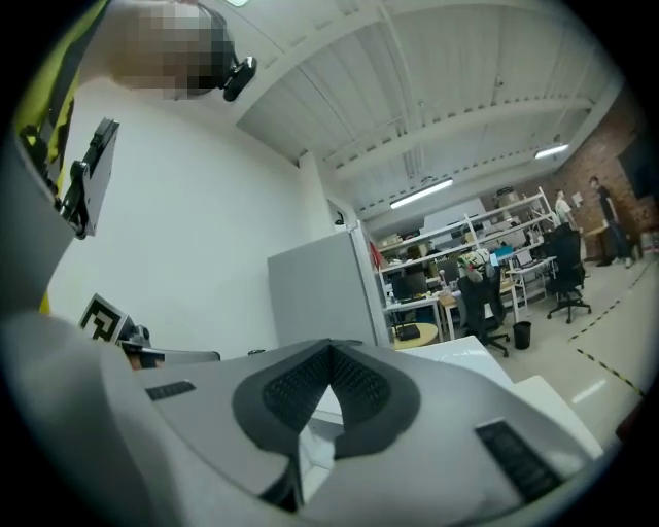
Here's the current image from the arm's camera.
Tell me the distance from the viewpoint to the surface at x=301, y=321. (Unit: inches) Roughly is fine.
roughly 29 inches
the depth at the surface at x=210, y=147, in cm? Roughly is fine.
roughly 77 centimetres
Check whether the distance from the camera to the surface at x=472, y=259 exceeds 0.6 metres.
yep
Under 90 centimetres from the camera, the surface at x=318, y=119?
nope
